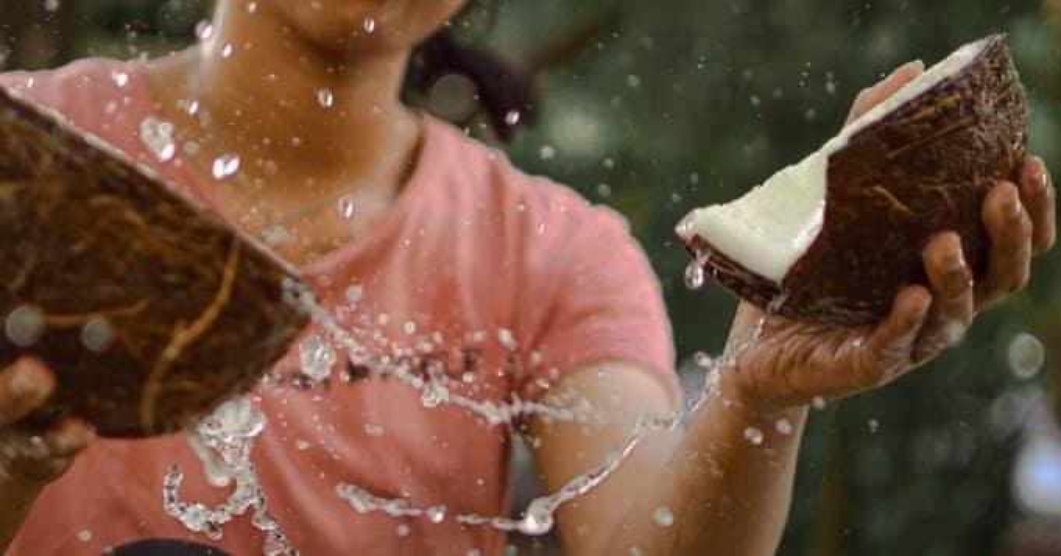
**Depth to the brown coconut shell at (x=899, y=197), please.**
33.6 inches.

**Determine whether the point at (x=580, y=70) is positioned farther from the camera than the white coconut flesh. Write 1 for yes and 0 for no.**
1

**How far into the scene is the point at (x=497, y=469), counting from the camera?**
43.1 inches.

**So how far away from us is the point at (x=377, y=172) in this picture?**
44.0 inches.

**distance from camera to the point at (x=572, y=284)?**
44.0 inches.

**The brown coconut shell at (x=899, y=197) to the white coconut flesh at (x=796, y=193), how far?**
4.3 inches.

